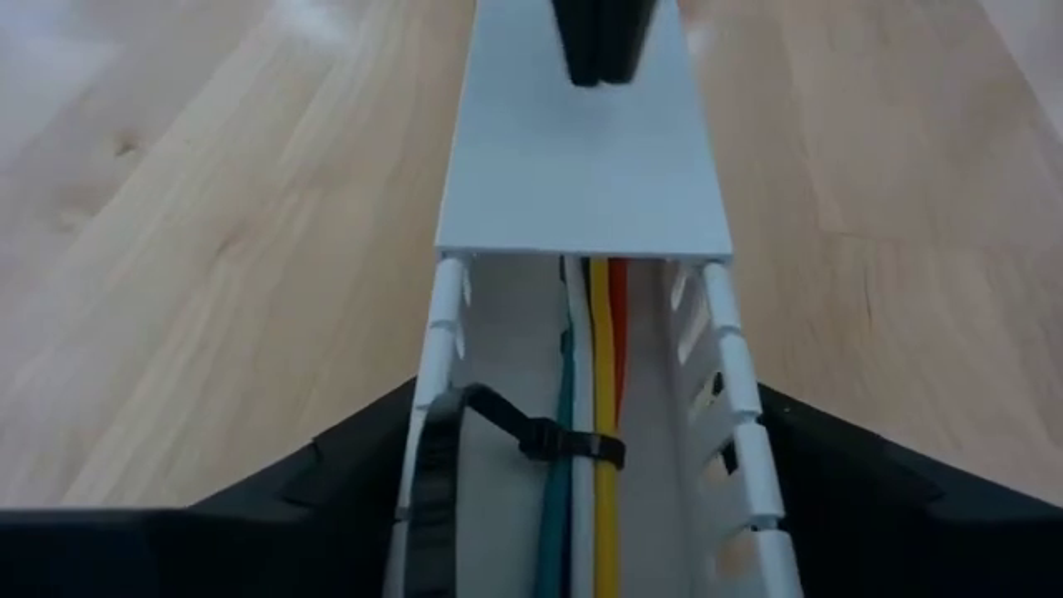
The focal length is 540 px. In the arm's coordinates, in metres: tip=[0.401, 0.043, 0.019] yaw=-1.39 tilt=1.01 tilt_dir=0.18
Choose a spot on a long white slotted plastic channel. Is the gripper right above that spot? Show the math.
Long white slotted plastic channel: pixel (723, 367)
Going straight down, the gripper lands at: (585, 401)
Offset right in the image ~ 0.020 m
Offset up in the image ~ -0.006 m, ignoring height (the point only appears above the landing spot because of the viewpoint)
Image right, in the arm's axes = (cos(yaw), sin(yaw)) = (cos(-1.39), sin(-1.39)) = (0.180, -0.984)
Image up, in the arm's axes = (-sin(yaw), cos(yaw)) = (0.984, 0.180)
Move = offset right * image right + offset up * image up = 0.020 * (0.180, -0.984) + (-0.006) * (0.984, 0.180) = (-0.002, -0.021) m
Target = tip + move = (0.401, 0.043) + (-0.002, -0.021) = (0.399, 0.022) m
Length of the move = sqrt((-0.002)**2 + (-0.021)**2) = 0.021 m
Lined up (within 0.02 m)? 0.021 >= 0.02, so no
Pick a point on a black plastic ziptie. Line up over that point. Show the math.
Black plastic ziptie: pixel (557, 441)
Going straight down, the gripper lands at: (585, 401)
Offset right in the image ~ -0.007 m
Offset up in the image ~ -0.008 m
Image right, in the arm's axes = (cos(yaw), sin(yaw)) = (cos(-1.39), sin(-1.39)) = (0.180, -0.984)
Image up, in the arm's axes = (-sin(yaw), cos(yaw)) = (0.984, 0.180)
Move = offset right * image right + offset up * image up = -0.007 * (0.180, -0.984) + (-0.008) * (0.984, 0.180) = (-0.009, 0.005) m
Target = tip + move = (0.401, 0.043) + (-0.009, 0.005) = (0.392, 0.048) m
Length of the move = sqrt((-0.009)**2 + 0.005**2) = 0.010 m
Lined up already (within 0.02 m)? 0.010 < 0.02, so yes
